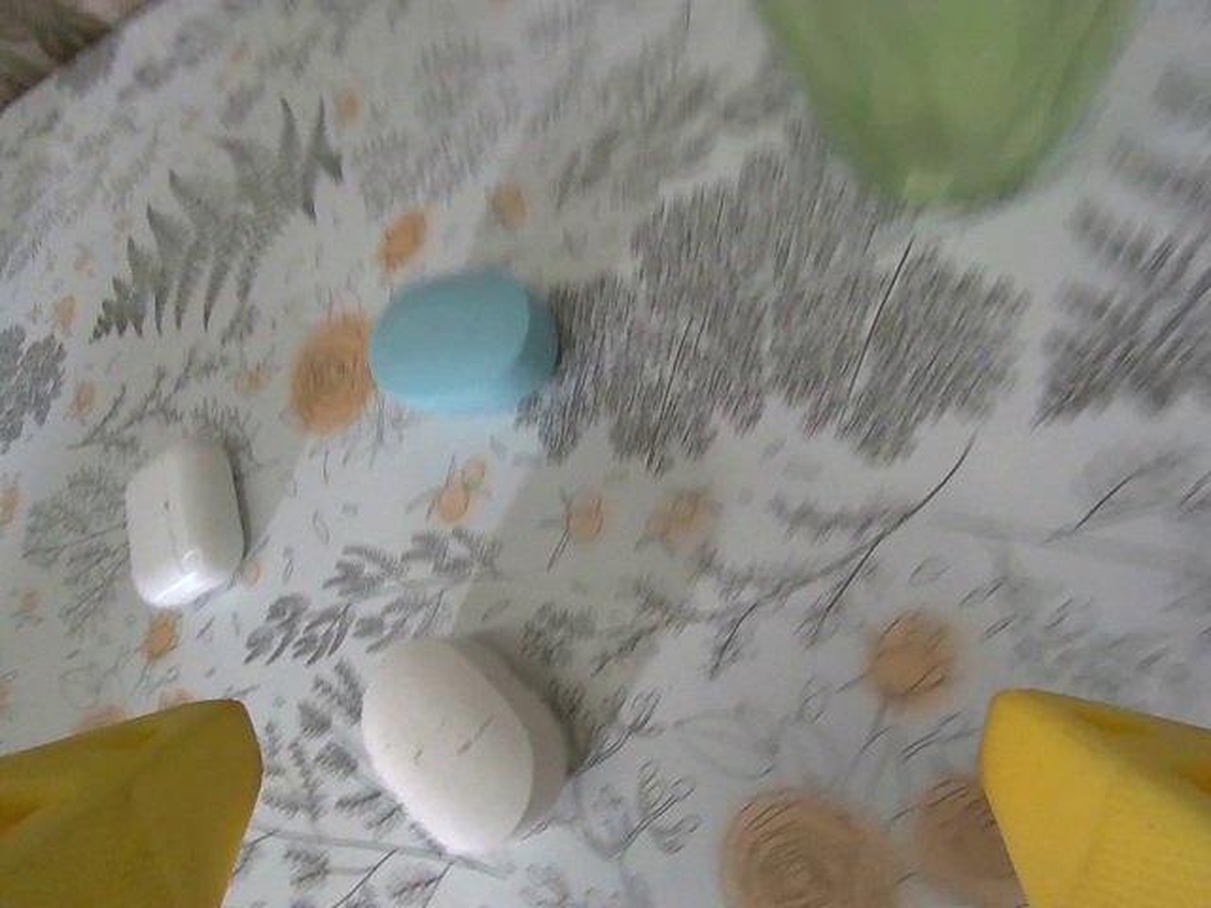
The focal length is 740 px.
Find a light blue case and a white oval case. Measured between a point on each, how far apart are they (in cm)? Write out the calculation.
Light blue case: pixel (464, 341), depth ~ 21.7 cm
White oval case: pixel (464, 744), depth ~ 18.3 cm
Gap across the image ~ 10.5 cm
Depth gap = 21.7 - 18.3 = 3.4 cm
Distance = sqrt(gap across the image**2 + depth gap**2) = sqrt(10.5**2 + 3.4**2) = 11.0 cm
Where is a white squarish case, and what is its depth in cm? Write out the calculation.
Position in the image: (182, 524)
Edges: (174, 443), (192, 601)
Span in the image = sqrt((192 - 174)**2 + (601 - 443)**2) = 159 px
True span ~ 5.8 cm
Distance from the camera = focal length * true span / span in the image = 740 * 5.8 / 159 = 27.0 cm
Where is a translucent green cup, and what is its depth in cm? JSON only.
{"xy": [947, 86], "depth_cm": 14.1}
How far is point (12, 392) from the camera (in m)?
0.36
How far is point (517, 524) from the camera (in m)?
0.22
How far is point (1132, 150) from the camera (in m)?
0.18
